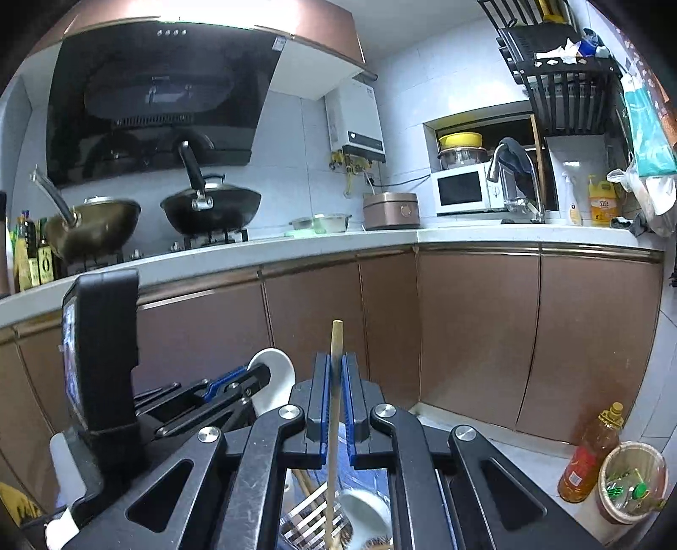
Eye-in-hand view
**What distance separates point (x=149, y=194) from the camera? In centimeters, please. Reply in plain English.**
76.5 centimetres, roughly.

**What distance separates the white spoon at (x=364, y=512) from the camera? In centimeters, please. Reply in plain English.**
13.9 centimetres, roughly.

**What distance separates the microwave at (x=463, y=188) from the camera? In centimeters, please. Reply in plain English.**
115.0 centimetres, roughly.

**What distance separates the rice cooker at (x=392, y=210) from the camera? In centimeters, please. Reply in plain English.**
121.1 centimetres, roughly.

**What distance separates the wooden chopstick at (x=337, y=339) from the camera? In centimeters, please. Reply in plain English.**
12.8 centimetres, roughly.

**What distance separates point (x=392, y=128) from the camera? In centimeters, please. Reply in plain English.**
138.3 centimetres, roughly.

**How far from the camera would you say point (x=464, y=354) is? In centimeters, please. Reply in plain English.**
82.7 centimetres, roughly.

